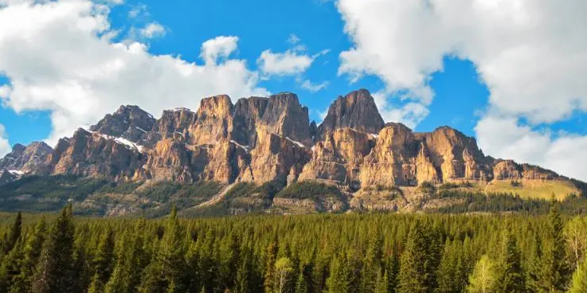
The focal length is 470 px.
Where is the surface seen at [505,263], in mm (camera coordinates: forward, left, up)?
(65817, -29886, -16447)

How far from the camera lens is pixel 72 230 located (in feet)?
248

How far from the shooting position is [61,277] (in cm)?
7342

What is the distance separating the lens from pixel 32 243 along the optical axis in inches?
3126

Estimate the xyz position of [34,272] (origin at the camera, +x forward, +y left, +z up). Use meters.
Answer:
(74.16, 41.21, -20.10)

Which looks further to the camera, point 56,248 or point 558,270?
point 56,248

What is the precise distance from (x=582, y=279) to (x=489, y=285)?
13.6 meters

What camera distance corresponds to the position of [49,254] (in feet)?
235

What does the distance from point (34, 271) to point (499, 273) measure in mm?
69881

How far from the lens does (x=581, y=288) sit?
4211 centimetres

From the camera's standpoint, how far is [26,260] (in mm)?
78836

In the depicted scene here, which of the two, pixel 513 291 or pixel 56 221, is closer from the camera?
pixel 513 291

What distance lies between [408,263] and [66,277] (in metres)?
55.7

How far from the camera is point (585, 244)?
55781 mm

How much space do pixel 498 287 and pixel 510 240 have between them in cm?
1918

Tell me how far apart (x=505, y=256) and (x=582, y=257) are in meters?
13.1

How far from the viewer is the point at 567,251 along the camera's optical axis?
59.6 metres

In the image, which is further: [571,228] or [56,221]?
[56,221]

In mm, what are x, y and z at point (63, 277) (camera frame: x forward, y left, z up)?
(73799, 36459, -20753)

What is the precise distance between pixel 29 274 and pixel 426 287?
215 ft

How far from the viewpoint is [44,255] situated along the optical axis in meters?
72.0
